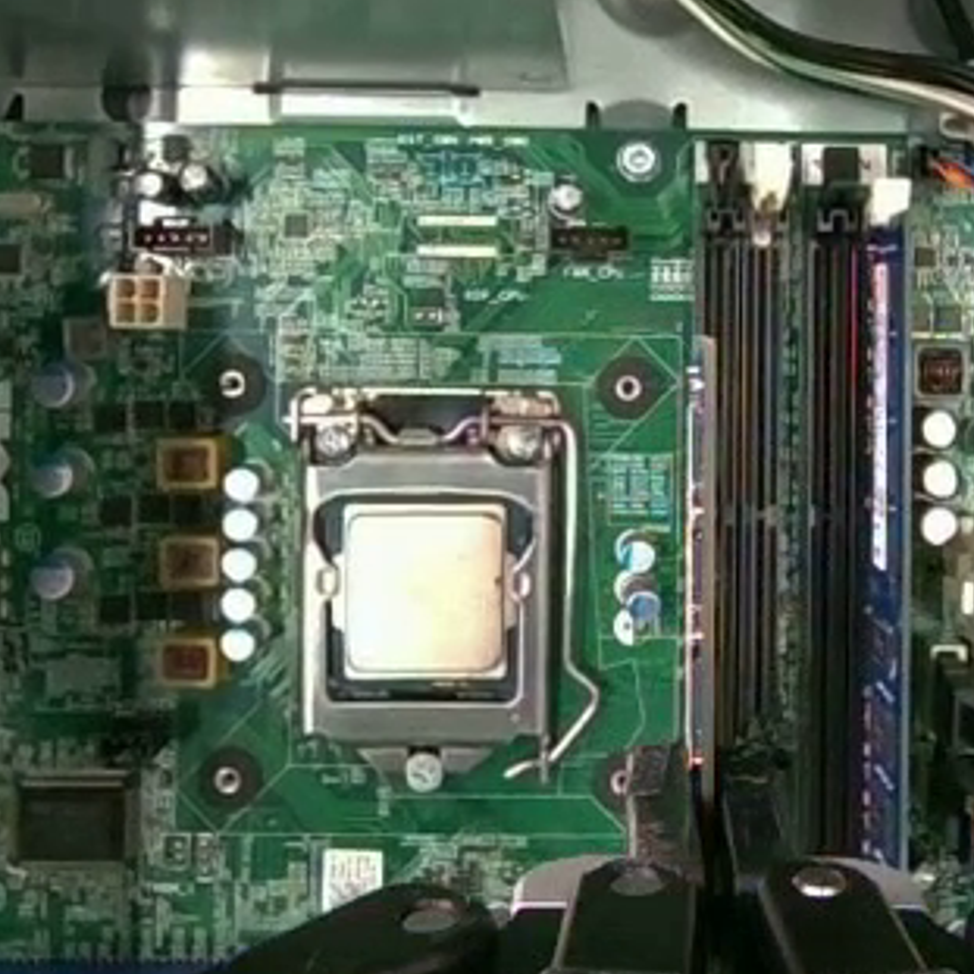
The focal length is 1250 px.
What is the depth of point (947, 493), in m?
0.228
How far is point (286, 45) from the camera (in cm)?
21.1
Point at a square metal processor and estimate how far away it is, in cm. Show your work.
Location: (421, 562)
Opposite edges: (422, 505), (422, 678)
Apparent size = 678 − 505 = 173 px
Actual size ≈ 3.2 cm
Distance = focal length × actual size ÷ apparent size = 1250 × 3.2 ÷ 173 = 23.1 cm
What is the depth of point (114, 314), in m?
0.227
